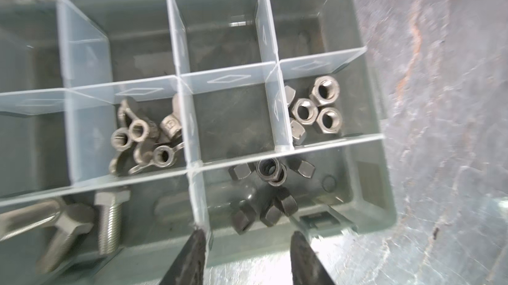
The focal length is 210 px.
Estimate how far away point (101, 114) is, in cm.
17.3
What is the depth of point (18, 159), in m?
0.175
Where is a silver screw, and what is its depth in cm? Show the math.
Pixel: (13, 222)
Edge pixels: (20, 208), (27, 230)
Span in pixels = √((27 − 20)² + (230 − 208)²) = 23 px
Physical span ≈ 1.6 cm
Distance = focal length × physical span ÷ span in pixels = 210 × 1.6 ÷ 23 = 14.6 cm
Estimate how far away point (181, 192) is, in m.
0.187
